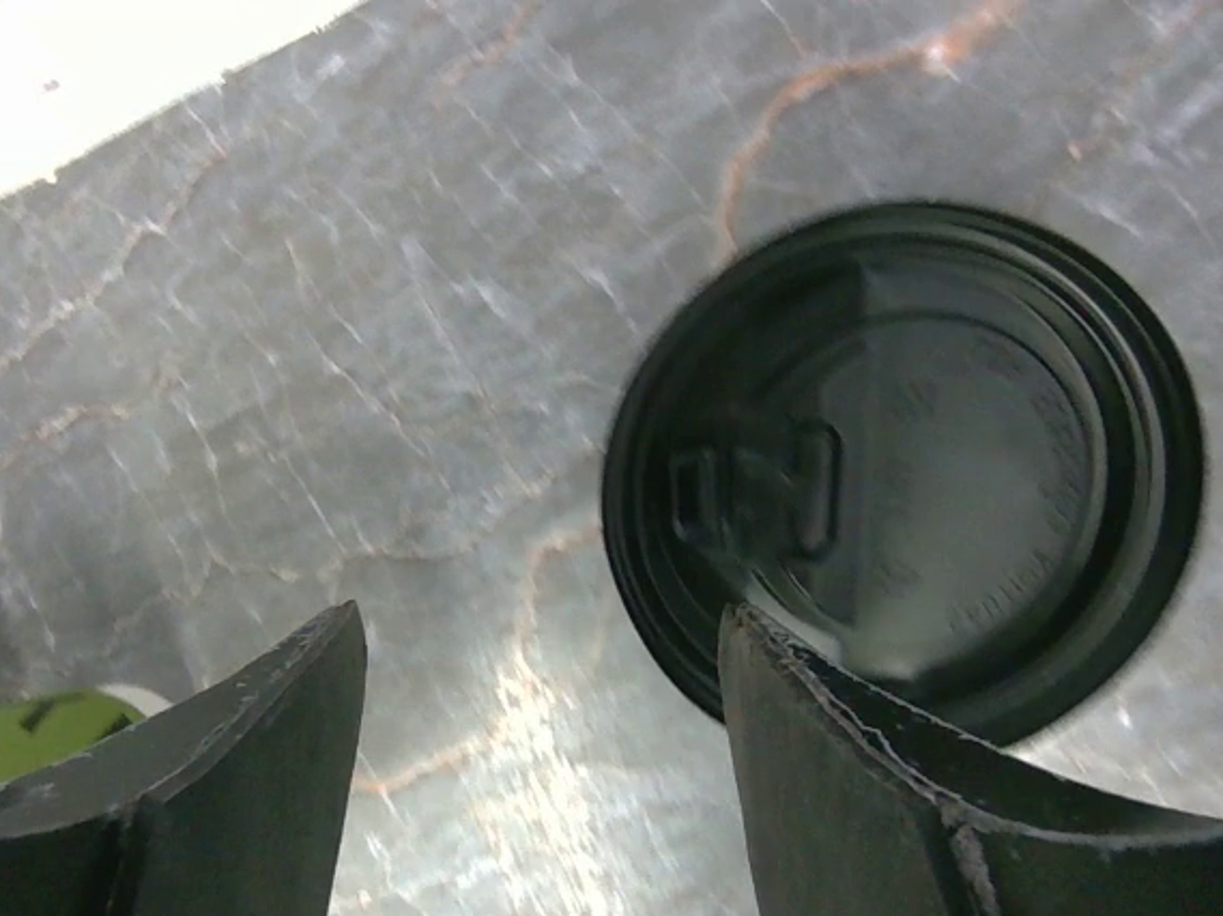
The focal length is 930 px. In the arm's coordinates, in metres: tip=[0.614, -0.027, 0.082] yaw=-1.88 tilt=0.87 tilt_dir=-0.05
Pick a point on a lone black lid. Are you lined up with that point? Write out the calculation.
Lone black lid: at (910, 463)
Going straight down, the gripper lands at: (626, 579)
Offset right in the image: about 0.057 m
Offset up in the image: about 0.026 m
Image right, in the arm's axes = (cos(yaw), sin(yaw)) = (cos(-1.88), sin(-1.88)) = (-0.304, -0.953)
Image up, in the arm's axes = (-sin(yaw), cos(yaw)) = (0.953, -0.304)
Move = offset right * image right + offset up * image up = 0.057 * (-0.304, -0.953) + 0.026 * (0.953, -0.304) = (0.007, -0.062) m
New position = tip + move = (0.614, -0.027) + (0.007, -0.062) = (0.621, -0.089) m
Length of the move = sqrt(0.007^2 + (-0.062)^2) = 0.062 m
Lined up (within 0.02 m)? 0.062 >= 0.02, so no
